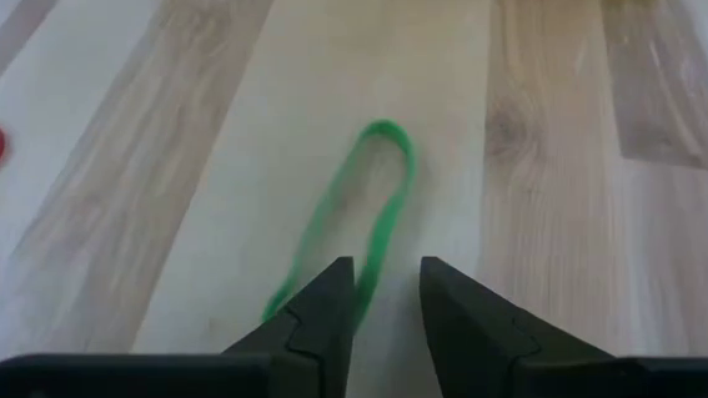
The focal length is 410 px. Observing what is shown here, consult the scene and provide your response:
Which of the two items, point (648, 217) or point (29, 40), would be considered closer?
point (648, 217)

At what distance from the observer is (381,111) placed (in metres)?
0.14

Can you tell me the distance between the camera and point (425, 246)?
117mm

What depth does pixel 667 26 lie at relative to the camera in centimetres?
15.7

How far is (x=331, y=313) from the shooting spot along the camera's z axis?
0.237 ft

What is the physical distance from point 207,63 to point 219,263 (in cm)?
7.9

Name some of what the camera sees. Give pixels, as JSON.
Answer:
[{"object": "green band", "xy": [354, 226]}]

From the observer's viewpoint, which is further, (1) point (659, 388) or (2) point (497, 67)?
(2) point (497, 67)

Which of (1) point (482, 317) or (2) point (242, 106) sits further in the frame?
(2) point (242, 106)

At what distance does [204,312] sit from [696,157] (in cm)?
15.7

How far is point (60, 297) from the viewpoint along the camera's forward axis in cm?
11.1

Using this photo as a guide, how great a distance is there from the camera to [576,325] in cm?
10.7

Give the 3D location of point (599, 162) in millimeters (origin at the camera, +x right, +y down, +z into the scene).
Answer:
(78, -12, 129)

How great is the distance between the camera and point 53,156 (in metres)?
0.13

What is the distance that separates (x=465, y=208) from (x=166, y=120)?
4.07 inches

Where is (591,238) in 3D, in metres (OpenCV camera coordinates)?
(0.069, 0.012, 0.118)

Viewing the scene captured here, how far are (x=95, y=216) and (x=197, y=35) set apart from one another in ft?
0.26

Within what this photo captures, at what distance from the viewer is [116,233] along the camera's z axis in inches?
4.71
